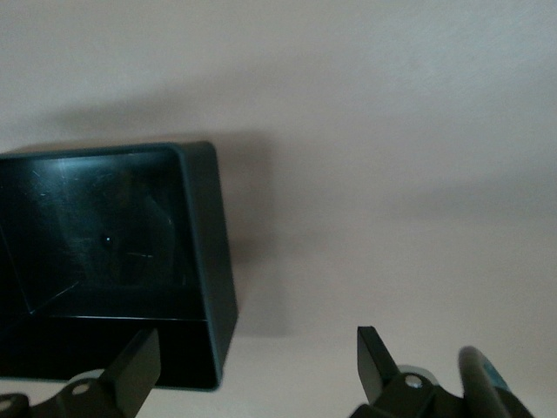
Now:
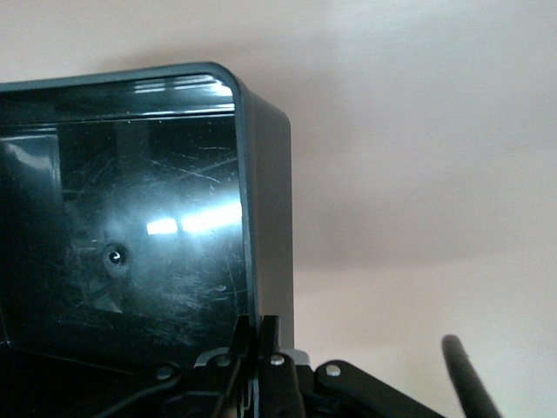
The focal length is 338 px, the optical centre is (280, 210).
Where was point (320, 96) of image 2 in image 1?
out of view
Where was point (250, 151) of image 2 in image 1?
moved
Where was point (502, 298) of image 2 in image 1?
out of view
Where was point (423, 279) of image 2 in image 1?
out of view
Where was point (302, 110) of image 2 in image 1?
out of view
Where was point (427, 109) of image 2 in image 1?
out of view
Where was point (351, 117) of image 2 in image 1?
out of view
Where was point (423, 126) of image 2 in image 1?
out of view
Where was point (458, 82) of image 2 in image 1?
out of view
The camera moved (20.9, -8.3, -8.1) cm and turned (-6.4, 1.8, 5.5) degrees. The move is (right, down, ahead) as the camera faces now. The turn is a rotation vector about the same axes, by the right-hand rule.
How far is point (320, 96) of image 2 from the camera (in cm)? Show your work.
Match in image 1: out of view, so can't triangulate
Depth by eye ≈ 34.5 cm
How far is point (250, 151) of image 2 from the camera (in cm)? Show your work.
Match in image 1: it moved, so can't triangulate
Depth by eye ≈ 12.8 cm
